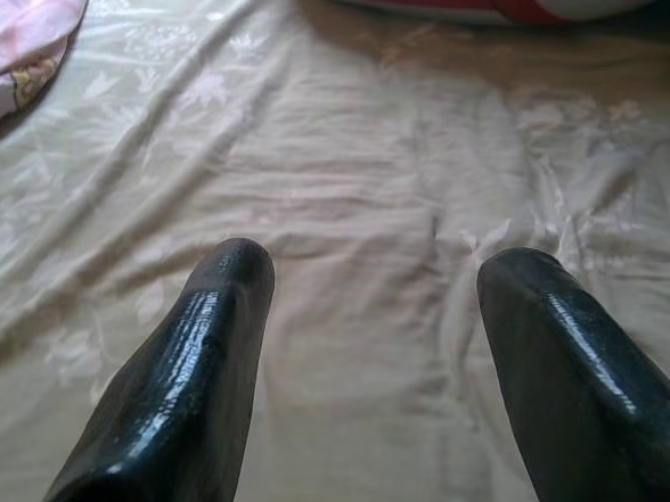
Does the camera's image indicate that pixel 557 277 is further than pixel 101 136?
No

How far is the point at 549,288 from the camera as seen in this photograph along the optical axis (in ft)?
0.252

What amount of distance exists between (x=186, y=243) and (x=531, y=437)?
0.360 meters

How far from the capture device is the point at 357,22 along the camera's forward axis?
2.150 ft

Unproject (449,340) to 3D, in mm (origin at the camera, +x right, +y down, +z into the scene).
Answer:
(90, 71, 366)

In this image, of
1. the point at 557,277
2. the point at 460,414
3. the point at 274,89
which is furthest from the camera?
the point at 274,89

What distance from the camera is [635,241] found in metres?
0.448

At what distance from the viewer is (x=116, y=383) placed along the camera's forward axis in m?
0.064

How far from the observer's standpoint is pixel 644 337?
1.256 feet

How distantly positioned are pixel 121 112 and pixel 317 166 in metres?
0.221

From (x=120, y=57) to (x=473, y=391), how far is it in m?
0.537

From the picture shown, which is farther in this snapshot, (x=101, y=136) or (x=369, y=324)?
(x=101, y=136)

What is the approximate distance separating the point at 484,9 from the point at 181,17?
0.418m

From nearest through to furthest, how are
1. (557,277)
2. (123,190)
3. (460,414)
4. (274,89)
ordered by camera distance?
(557,277), (460,414), (123,190), (274,89)

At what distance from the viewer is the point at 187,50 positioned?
1.873 ft

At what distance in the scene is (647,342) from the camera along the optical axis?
0.380 metres

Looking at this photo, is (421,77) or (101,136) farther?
(421,77)

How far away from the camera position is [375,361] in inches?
13.75

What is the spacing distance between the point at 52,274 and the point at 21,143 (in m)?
0.171

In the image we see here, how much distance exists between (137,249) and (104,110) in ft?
0.648

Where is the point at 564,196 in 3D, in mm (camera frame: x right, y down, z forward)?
(241, -58, 478)

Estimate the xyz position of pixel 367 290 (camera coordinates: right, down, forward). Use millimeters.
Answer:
(26, 33, 385)

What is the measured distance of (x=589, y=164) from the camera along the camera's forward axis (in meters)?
0.514
